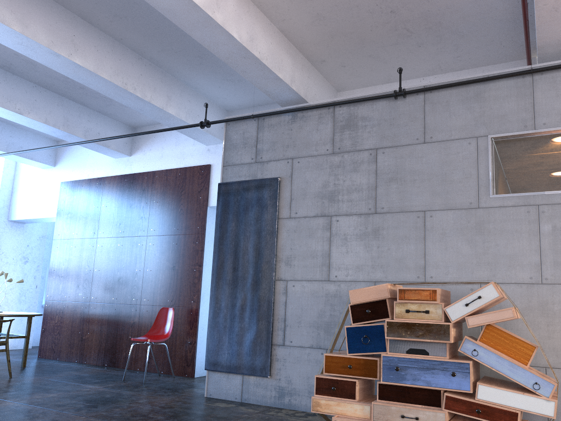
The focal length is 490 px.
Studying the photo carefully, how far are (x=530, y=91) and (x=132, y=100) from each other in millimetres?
4450

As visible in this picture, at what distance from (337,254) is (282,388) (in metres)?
1.53

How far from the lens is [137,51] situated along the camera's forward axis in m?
5.77

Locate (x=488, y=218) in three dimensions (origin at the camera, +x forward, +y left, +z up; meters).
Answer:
(4.48, -1.73, 0.02)

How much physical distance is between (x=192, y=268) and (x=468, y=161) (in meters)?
4.33

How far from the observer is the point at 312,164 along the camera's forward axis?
5.44 meters

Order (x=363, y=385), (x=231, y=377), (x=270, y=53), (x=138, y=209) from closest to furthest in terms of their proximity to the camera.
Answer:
(x=363, y=385) → (x=270, y=53) → (x=231, y=377) → (x=138, y=209)

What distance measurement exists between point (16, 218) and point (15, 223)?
0.32 meters

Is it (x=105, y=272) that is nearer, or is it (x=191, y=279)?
(x=191, y=279)

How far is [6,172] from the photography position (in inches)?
377

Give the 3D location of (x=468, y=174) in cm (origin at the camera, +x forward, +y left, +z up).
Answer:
(463, -160, 45)

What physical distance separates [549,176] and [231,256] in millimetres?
3420

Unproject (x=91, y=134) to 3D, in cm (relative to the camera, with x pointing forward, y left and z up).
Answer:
(759, 329, 136)

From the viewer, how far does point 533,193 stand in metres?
4.34

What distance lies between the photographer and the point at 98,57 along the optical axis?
533 centimetres

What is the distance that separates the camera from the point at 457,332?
12.9 feet

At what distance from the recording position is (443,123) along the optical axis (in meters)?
4.83

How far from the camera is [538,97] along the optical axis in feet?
14.7

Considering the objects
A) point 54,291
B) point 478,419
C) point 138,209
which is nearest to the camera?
point 478,419

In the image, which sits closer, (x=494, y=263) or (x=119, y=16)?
(x=494, y=263)

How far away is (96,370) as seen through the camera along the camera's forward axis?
719 cm

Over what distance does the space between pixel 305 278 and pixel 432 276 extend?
134cm

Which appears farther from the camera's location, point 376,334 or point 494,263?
point 494,263
